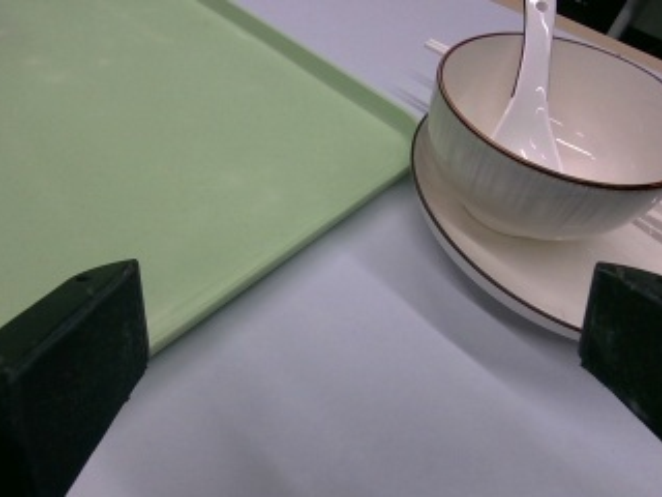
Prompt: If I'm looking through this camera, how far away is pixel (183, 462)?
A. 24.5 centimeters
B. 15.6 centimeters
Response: B. 15.6 centimeters

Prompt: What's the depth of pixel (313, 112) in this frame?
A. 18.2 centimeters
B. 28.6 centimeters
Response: B. 28.6 centimeters

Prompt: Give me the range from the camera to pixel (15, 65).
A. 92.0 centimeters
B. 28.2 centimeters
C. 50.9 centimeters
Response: B. 28.2 centimeters

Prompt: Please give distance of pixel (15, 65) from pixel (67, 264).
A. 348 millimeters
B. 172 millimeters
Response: B. 172 millimeters

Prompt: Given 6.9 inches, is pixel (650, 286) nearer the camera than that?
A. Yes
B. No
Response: A. Yes

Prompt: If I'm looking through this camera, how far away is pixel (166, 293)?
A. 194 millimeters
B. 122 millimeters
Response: A. 194 millimeters

